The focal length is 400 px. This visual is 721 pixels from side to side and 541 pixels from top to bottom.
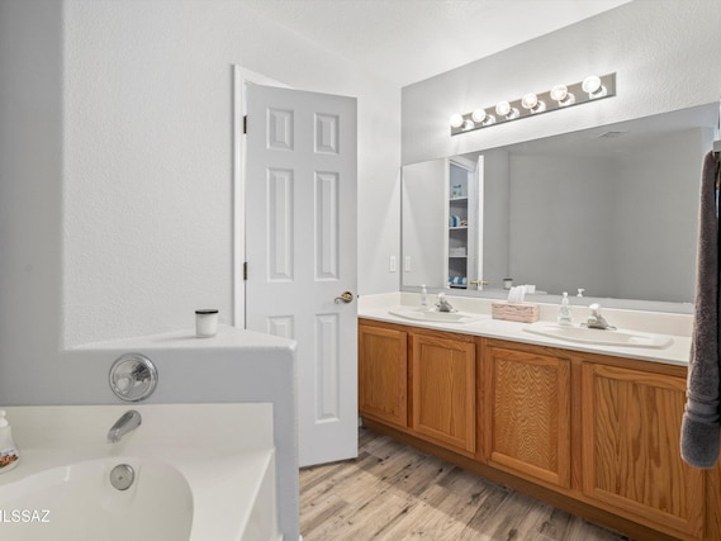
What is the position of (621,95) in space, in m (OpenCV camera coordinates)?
(1.39, -0.93, 2.20)

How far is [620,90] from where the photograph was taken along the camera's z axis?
7.22 feet

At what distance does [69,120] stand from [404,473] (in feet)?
7.37

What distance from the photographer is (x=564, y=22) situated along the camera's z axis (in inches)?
91.4

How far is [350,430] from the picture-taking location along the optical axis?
239cm

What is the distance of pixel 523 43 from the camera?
2542 mm

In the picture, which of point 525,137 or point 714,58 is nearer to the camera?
point 714,58

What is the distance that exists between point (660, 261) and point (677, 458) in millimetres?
941

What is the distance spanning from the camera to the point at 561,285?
239cm

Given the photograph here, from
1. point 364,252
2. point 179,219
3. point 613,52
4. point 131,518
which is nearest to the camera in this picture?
point 131,518

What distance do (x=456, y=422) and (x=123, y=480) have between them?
1.67 metres

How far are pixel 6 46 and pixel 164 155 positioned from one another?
56 cm

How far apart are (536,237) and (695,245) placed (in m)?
0.74

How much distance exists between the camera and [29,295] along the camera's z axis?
4.06 ft

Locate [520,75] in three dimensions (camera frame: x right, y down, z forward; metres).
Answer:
(1.00, -1.23, 2.57)

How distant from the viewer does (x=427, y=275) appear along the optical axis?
9.97 ft

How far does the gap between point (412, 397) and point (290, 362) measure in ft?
4.49

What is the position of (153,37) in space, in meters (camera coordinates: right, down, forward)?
(-0.86, -0.97, 1.64)

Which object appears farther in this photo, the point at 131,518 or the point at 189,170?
the point at 189,170

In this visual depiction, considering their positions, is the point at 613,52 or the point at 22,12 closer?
the point at 22,12

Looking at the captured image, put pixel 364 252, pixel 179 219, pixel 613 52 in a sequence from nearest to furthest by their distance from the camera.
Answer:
pixel 179 219
pixel 613 52
pixel 364 252

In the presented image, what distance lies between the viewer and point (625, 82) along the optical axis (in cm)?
218

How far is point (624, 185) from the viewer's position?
2.17m
